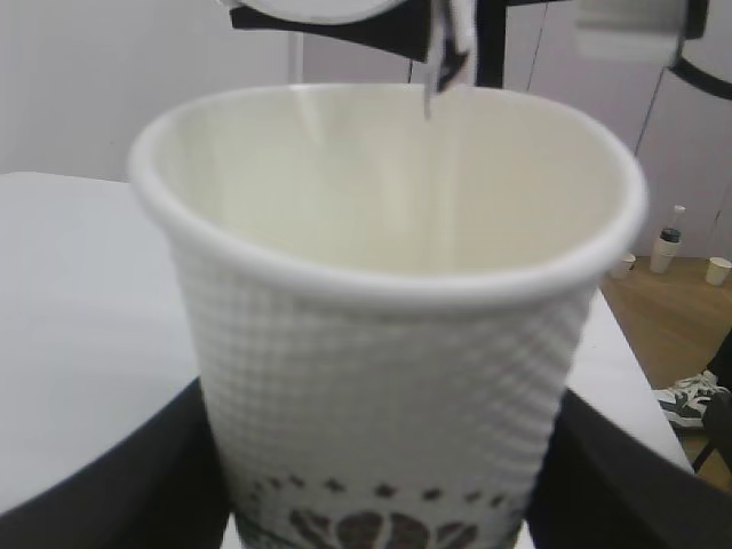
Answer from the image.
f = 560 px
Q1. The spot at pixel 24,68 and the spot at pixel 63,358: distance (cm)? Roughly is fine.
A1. About 38 cm apart.

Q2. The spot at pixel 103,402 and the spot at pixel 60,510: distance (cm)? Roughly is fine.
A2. About 30 cm apart.

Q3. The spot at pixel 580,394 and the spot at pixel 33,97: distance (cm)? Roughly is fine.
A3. About 61 cm apart.

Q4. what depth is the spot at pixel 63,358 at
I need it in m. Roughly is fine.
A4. 0.36 m from the camera.

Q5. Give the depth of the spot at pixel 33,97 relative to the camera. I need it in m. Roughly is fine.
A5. The spot at pixel 33,97 sits about 0.61 m away.

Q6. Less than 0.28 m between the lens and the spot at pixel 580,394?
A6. no

